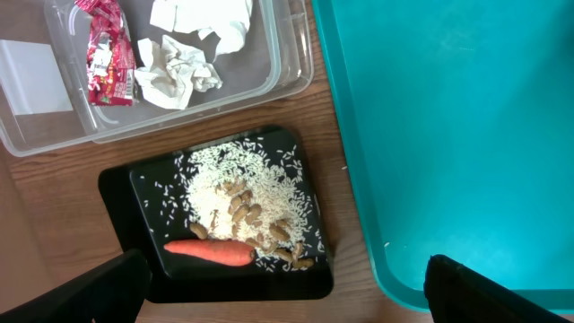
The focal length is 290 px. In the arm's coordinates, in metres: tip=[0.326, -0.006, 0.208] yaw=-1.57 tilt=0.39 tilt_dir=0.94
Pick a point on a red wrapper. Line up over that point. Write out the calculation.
Red wrapper: at (110, 65)
Spot straight below the gripper: (353, 153)
Error right in the picture ≈ -0.273 m
Error up in the picture ≈ 0.083 m
Picture right, in the arm's axes = (cos(yaw), sin(yaw)) = (cos(-1.57), sin(-1.57)) = (0.001, -1.000)
Picture up, in the arm's axes = (-sin(yaw), cos(yaw)) = (1.000, 0.001)
Move = error right · picture right + error up · picture up = -0.273 · (0.001, -1.000) + 0.083 · (1.000, 0.001) = (0.083, 0.273) m
Target = tip + move = (0.326, -0.006) + (0.083, 0.273) = (0.409, 0.267) m
Distance to move = √(0.083² + 0.273²) = 0.285 m
Lined up already (within 0.02 m)? 0.285 ≥ 0.02, so no
